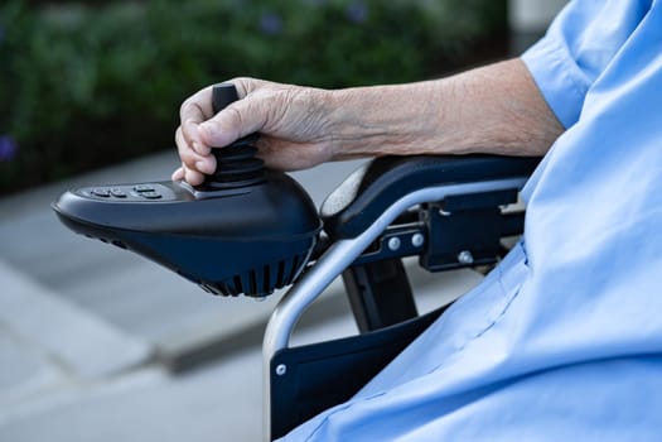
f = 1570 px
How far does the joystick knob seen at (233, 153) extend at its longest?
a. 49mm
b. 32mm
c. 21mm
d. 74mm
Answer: d
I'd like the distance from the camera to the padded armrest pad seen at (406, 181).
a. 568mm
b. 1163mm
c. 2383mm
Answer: b
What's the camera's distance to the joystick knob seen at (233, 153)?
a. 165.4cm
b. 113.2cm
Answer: b
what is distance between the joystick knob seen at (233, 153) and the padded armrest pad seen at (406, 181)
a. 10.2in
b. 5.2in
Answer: b
